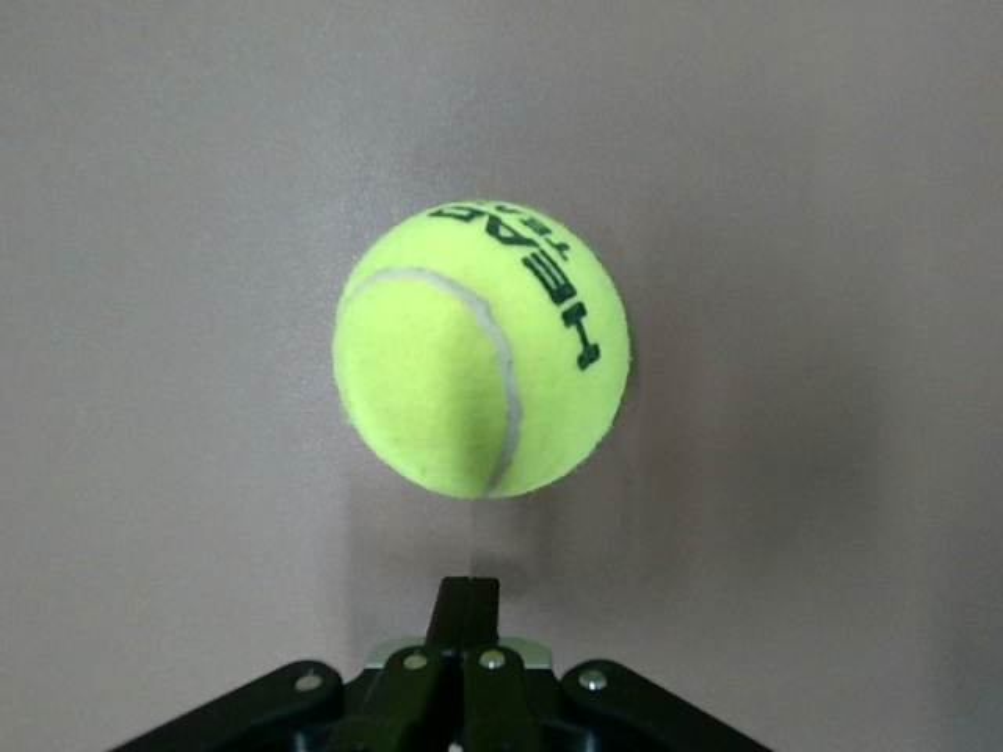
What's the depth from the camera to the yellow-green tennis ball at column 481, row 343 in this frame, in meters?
Around 0.114 m.
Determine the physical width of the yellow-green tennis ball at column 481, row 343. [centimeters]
Around 6.4 cm.
